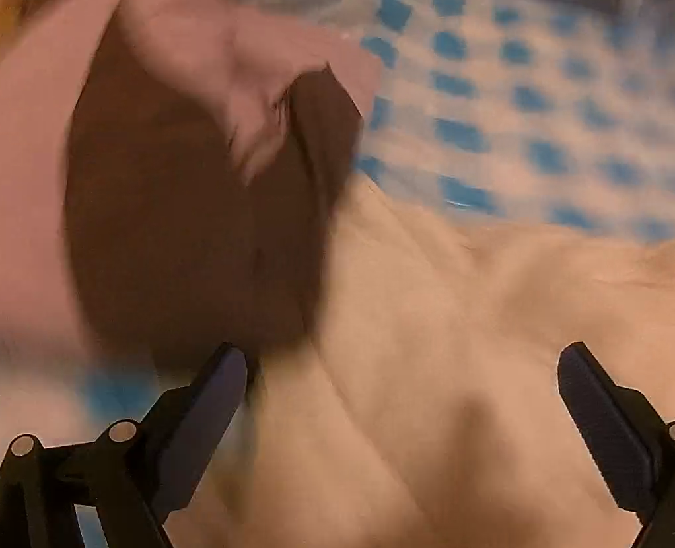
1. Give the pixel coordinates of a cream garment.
<469, 399>
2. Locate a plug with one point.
not in frame
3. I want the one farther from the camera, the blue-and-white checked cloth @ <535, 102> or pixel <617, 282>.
the blue-and-white checked cloth @ <535, 102>
